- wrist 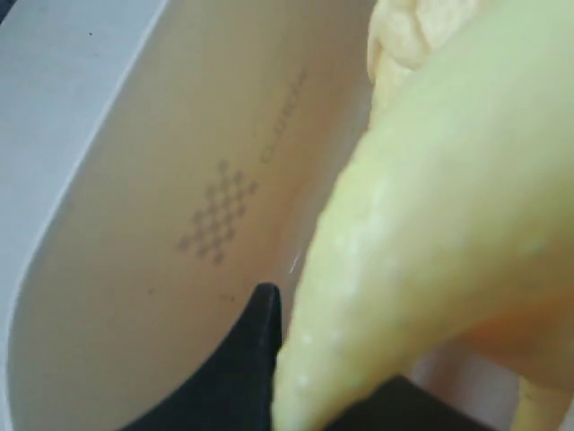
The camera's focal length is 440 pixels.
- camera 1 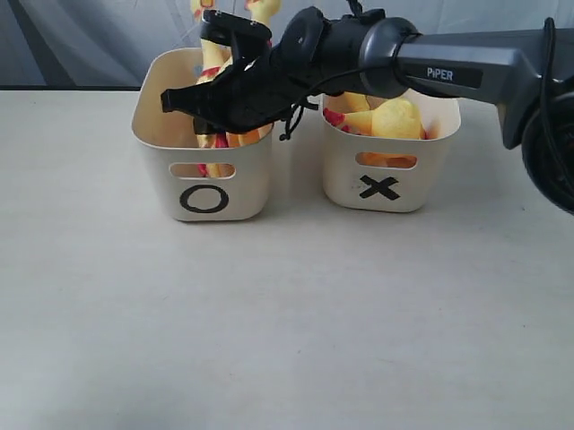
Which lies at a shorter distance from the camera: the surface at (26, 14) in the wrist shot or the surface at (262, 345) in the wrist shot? The surface at (262, 345) in the wrist shot, by the look of it.
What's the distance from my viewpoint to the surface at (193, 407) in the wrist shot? Roughly 2.6 inches from the viewpoint.
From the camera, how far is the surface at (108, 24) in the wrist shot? 19.0 inches or so.
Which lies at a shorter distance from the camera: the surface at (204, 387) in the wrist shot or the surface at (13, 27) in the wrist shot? The surface at (204, 387) in the wrist shot sits closer.
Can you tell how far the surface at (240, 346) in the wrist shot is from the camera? 3.4 inches.
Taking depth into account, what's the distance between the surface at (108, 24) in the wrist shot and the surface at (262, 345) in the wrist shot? Roughly 19.2 inches.
